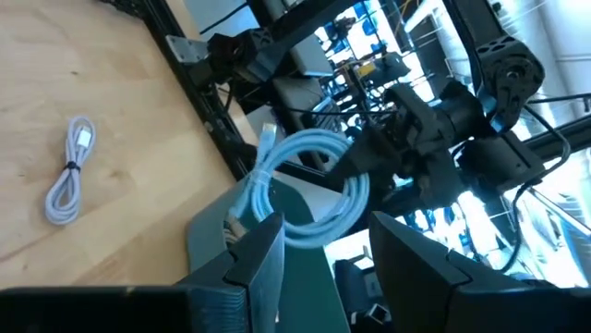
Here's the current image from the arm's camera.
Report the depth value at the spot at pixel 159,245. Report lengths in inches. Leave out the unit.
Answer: 14
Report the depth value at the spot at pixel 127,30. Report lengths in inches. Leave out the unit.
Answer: 19
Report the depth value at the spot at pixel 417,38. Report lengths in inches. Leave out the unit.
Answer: 152
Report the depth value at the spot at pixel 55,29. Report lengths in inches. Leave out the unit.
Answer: 14
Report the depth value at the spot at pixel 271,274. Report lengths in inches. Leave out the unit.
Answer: 3
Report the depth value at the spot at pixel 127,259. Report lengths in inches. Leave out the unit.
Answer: 13
